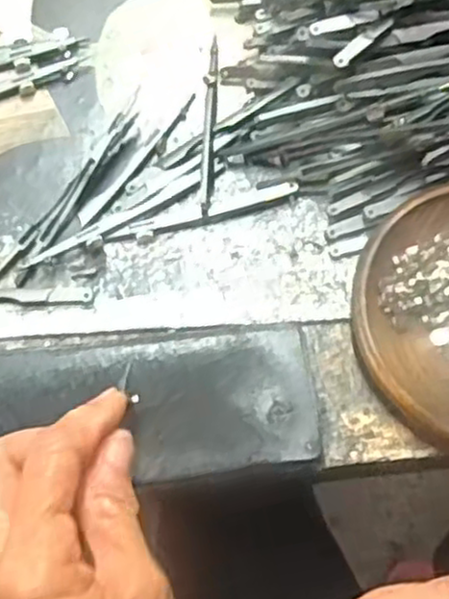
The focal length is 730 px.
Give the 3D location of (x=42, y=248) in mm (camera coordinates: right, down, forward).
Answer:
(-82, -23, 325)

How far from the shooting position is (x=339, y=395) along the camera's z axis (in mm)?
310

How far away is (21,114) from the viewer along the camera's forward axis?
359 millimetres

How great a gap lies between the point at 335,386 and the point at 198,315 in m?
0.065

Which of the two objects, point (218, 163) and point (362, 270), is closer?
point (362, 270)

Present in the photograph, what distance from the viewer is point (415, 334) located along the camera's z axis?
1.023ft

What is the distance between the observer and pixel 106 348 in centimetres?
30.5

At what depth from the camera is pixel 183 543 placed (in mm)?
388

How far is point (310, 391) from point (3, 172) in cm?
17.9

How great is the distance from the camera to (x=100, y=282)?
0.327 meters

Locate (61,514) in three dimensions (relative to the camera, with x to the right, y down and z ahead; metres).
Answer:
(-0.050, 0.066, 0.228)

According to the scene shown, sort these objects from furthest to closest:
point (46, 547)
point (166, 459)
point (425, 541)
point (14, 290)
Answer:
point (425, 541) > point (14, 290) > point (166, 459) > point (46, 547)

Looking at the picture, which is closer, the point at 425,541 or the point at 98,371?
the point at 98,371

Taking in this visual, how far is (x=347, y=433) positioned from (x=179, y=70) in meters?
0.198

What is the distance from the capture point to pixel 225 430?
0.294m

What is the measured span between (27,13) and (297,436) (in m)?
0.262

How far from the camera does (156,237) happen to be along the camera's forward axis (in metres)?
0.335

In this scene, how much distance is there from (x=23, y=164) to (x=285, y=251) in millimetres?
134

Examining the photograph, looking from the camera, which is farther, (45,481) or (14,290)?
(14,290)

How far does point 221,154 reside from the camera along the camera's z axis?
0.349 metres

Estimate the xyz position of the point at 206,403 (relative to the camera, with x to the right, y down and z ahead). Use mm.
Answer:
(-7, 42, 298)

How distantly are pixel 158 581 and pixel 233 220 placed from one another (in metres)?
0.164

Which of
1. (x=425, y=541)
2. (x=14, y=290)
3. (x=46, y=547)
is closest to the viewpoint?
(x=46, y=547)
